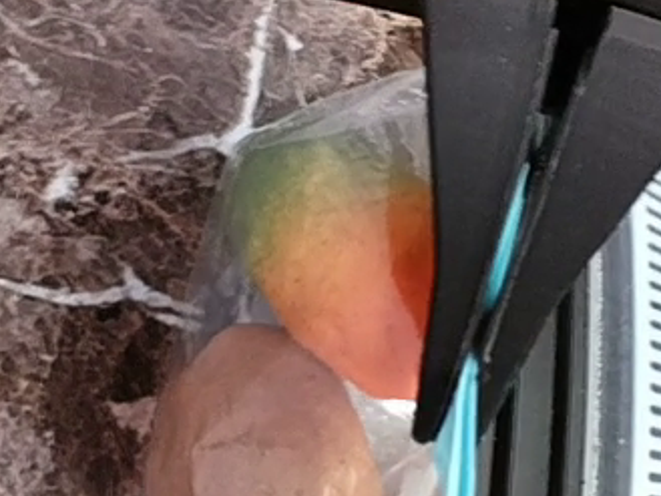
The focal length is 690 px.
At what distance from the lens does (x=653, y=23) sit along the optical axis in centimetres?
8.7

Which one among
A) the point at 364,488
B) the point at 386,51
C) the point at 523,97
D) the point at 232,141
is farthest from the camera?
the point at 386,51

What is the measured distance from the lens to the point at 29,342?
0.653 ft

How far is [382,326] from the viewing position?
143mm

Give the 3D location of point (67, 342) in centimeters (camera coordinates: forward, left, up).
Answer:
(20.4, 8.3, -2.7)

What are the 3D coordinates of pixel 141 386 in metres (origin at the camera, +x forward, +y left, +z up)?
(0.209, 0.060, -0.042)

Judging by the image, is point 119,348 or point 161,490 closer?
point 161,490

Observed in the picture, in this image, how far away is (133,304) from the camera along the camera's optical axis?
0.217 m

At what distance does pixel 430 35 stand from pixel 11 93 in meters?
0.181

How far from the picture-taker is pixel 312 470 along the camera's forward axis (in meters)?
0.146

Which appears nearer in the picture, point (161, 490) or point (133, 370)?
point (161, 490)

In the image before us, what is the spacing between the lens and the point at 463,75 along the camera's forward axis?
97 millimetres

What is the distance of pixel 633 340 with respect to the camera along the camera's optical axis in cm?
30.2

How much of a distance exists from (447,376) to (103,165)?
0.530ft

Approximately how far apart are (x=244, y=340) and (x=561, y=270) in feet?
0.296

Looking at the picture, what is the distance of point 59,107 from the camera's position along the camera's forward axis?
0.749ft

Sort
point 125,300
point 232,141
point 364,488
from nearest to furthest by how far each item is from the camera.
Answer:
point 364,488
point 125,300
point 232,141

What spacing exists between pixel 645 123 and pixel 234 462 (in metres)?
0.109

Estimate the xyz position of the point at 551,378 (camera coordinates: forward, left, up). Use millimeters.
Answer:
(275, -93, -54)

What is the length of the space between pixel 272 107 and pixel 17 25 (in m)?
0.104

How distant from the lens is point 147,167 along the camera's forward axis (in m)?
0.235

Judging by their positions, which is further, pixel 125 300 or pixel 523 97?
pixel 125 300

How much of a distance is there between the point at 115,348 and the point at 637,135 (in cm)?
16.9
